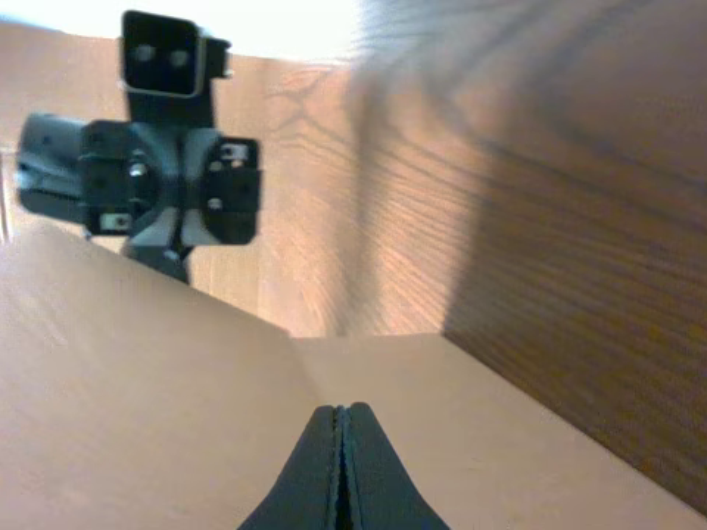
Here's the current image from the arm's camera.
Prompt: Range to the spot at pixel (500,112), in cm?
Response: Roughly 24.1 cm

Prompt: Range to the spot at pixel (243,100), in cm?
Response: Roughly 93.6 cm

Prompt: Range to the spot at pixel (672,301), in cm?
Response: Roughly 15.7 cm

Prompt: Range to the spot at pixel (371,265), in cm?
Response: Roughly 40.9 cm

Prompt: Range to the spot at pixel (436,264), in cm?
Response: Roughly 30.5 cm

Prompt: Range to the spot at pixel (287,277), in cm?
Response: Roughly 74.4 cm

